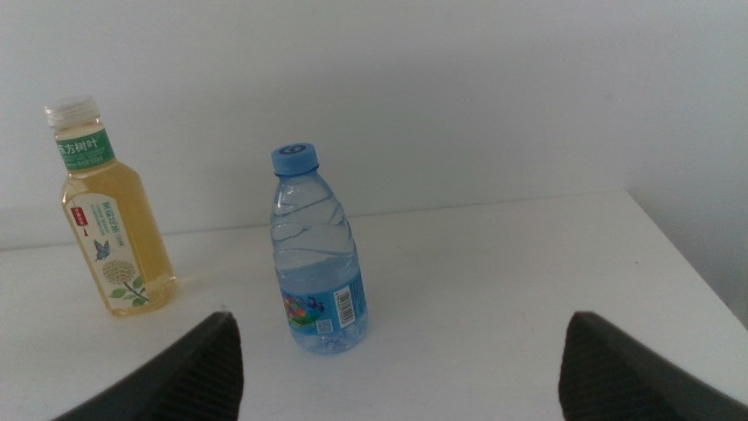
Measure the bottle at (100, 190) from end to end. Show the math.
True size ≈ 20.5 cm
Endpoints: (67, 99), (144, 311)
Apparent size = √((144 − 67)² + (311 − 99)²) = 226 px
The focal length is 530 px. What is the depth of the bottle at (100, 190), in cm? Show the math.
Distance = focal length × true size ÷ apparent size = 530 × 20.5 ÷ 226 = 48.1 cm
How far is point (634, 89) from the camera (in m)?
0.568
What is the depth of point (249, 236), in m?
0.640
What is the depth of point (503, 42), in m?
0.559
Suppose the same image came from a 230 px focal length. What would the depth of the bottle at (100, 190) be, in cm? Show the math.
Distance = focal length × true size ÷ apparent size = 230 × 20.5 ÷ 226 = 20.9 cm
